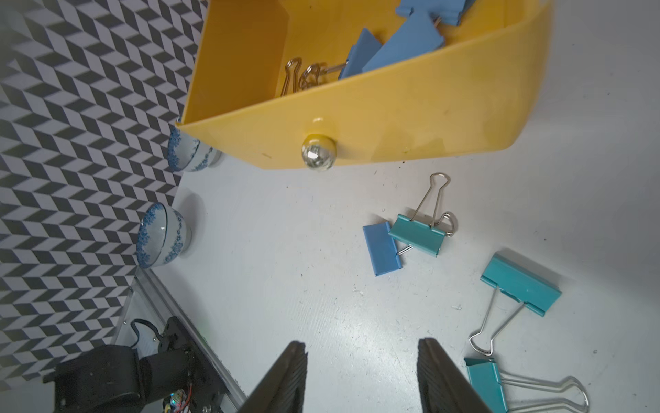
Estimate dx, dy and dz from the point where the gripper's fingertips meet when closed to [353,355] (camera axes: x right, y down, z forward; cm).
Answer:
(0.9, 9.3, 15.7)

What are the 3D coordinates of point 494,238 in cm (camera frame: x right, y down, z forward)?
(13.8, 2.1, 20.8)

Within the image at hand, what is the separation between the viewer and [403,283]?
23.9 centimetres

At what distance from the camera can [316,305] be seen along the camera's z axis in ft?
0.927

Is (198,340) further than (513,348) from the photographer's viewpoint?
Yes

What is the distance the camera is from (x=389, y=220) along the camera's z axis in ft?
0.844

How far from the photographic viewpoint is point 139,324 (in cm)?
46.0

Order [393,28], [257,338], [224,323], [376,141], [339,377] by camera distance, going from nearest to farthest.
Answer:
[376,141]
[393,28]
[339,377]
[257,338]
[224,323]

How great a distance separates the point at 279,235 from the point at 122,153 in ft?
1.342

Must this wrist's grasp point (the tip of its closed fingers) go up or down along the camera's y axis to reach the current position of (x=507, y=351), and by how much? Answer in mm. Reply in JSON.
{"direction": "down", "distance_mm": 55}

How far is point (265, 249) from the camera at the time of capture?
339 millimetres

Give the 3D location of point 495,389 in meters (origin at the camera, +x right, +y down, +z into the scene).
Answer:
(0.125, 0.132, 0.185)

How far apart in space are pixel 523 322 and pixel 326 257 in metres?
0.196

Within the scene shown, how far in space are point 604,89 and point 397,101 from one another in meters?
0.218

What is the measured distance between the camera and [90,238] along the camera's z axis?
47.0 cm

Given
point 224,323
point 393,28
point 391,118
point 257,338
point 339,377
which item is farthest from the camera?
point 224,323

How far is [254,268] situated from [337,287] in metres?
0.142

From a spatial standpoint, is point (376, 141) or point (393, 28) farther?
point (393, 28)

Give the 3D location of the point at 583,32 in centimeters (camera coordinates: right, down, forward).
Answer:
(21.4, -14.9, 20.3)

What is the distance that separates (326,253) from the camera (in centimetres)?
28.9

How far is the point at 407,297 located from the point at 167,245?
401 millimetres

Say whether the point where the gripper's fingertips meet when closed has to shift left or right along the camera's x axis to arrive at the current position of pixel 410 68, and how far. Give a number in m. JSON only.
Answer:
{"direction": "right", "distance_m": 0.020}

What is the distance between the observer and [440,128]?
0.369ft

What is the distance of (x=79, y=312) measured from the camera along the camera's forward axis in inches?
19.26

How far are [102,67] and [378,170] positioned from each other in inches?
20.83

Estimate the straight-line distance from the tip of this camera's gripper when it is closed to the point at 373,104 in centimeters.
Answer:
9.7

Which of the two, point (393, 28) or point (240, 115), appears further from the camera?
point (393, 28)
